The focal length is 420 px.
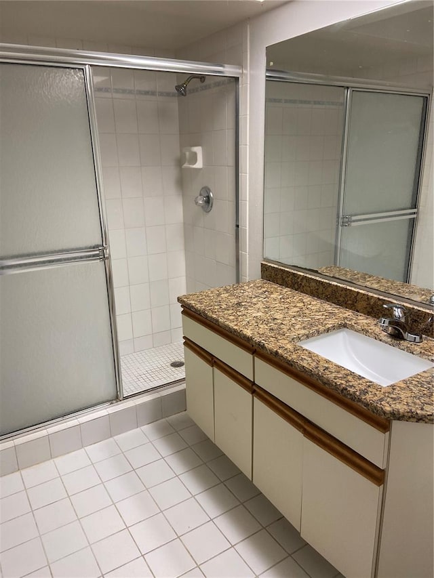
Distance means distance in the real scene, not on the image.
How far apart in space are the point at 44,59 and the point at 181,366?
1868 mm

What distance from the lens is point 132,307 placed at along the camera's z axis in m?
3.02

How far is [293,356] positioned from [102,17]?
71.0 inches

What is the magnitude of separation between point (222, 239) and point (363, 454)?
5.45 feet

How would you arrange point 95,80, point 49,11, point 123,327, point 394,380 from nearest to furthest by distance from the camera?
point 394,380 → point 49,11 → point 95,80 → point 123,327

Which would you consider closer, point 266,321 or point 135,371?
point 266,321

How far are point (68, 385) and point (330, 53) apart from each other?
6.41ft

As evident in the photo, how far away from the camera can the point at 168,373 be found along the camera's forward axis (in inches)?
107

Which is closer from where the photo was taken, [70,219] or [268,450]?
[268,450]

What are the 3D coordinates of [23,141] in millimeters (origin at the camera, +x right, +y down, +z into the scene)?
(-823, -628, 1807)

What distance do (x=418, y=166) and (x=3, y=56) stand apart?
1.62m

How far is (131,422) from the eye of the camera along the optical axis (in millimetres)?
2326

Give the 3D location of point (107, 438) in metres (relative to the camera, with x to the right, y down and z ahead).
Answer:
(-0.59, 0.80, 2.27)

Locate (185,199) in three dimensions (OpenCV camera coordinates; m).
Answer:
(-0.22, -0.63, 3.00)

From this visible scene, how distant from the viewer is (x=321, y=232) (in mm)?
2004

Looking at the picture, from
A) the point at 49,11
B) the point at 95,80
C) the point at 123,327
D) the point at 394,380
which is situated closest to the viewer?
the point at 394,380

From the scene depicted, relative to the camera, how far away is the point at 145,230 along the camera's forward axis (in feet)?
9.68

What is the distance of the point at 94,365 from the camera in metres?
2.22

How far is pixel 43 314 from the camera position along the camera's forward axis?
202 centimetres

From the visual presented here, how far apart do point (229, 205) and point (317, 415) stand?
1.48 metres

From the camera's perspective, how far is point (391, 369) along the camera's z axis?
1488 millimetres

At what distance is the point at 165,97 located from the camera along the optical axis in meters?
2.79

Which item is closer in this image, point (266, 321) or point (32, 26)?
point (266, 321)
